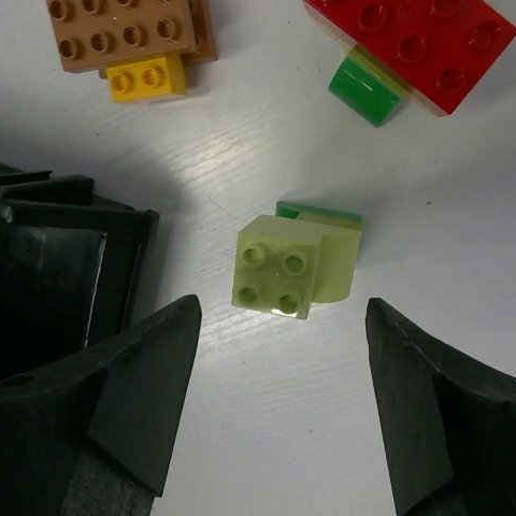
How far ahead of your fingertips is the red lego at (440, 45), counting only the way the gripper faces? Use m. Answer in a sentence. The fingertips would come level with the red lego at (440, 45) after a forward move of 0.053 m.
side-to-side offset of the red lego at (440, 45) from fingertips
Use m. Answer in a sentence. The left-right offset of the red lego at (440, 45) with respect to the end effector is 0.050 m right.
